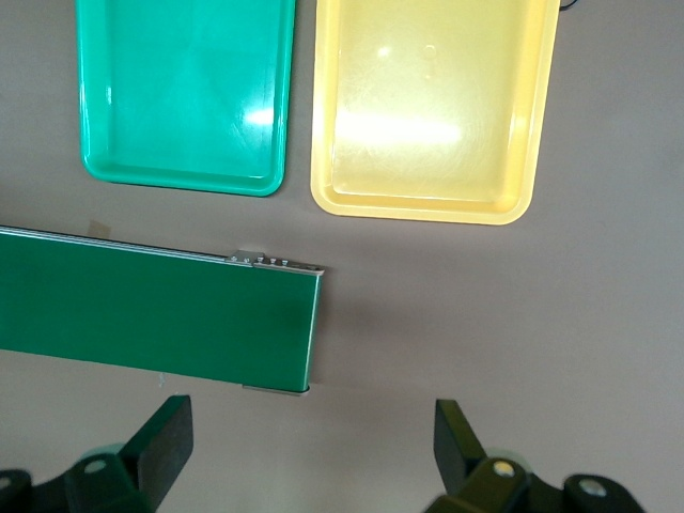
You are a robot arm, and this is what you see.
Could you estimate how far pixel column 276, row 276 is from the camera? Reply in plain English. It's roughly 480 millimeters from the lens.
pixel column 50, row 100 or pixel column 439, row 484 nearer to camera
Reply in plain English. pixel column 50, row 100
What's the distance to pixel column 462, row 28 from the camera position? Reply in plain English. Roughly 480 millimeters from the viewpoint.
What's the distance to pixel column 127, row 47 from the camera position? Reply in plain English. It's about 500 millimeters away.
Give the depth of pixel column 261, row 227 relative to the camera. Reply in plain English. Maybe 540 millimeters.
